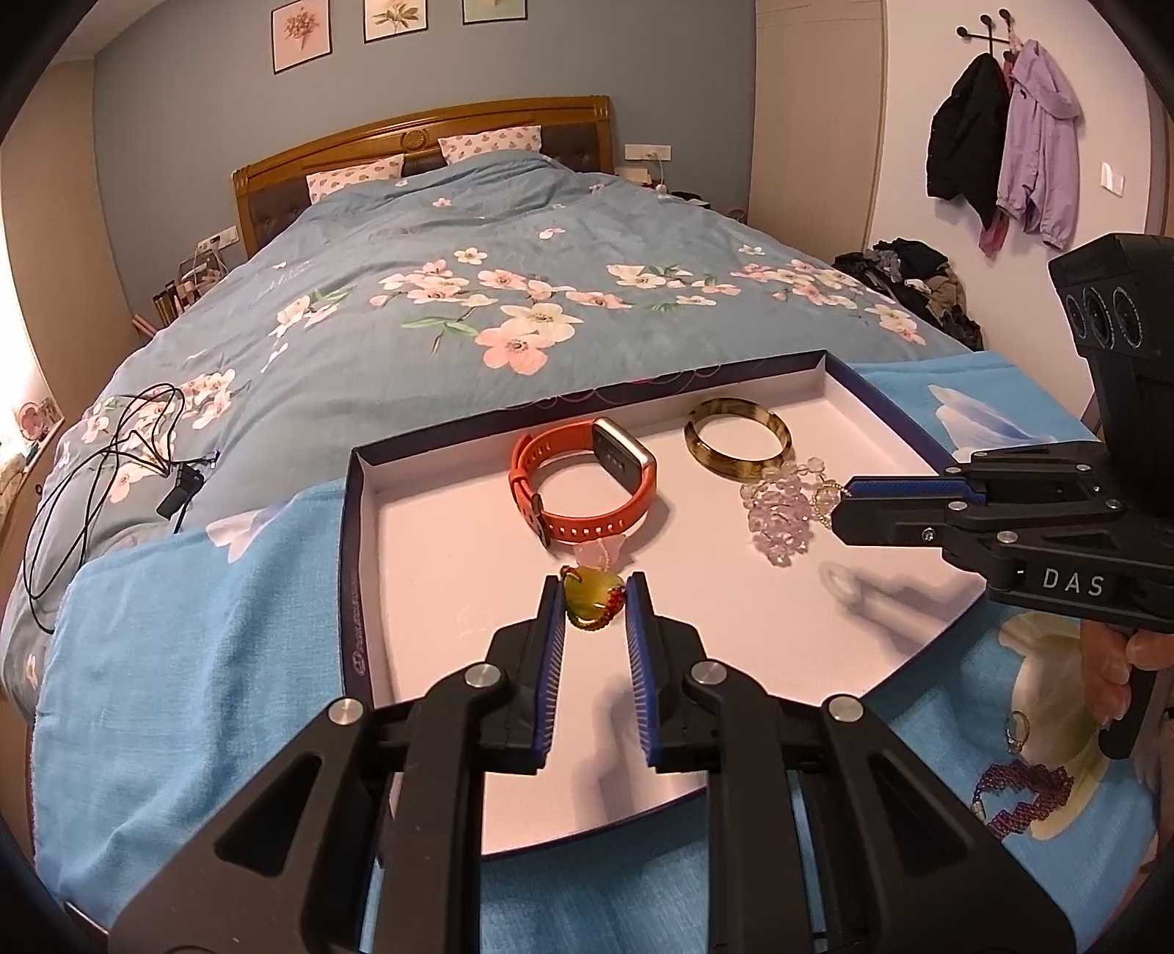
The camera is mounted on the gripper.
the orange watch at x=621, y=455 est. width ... 65 millimetres.
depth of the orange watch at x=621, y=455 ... 211 millimetres.
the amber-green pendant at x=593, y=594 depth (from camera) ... 124 millimetres.
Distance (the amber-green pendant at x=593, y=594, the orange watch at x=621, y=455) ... 98 millimetres.
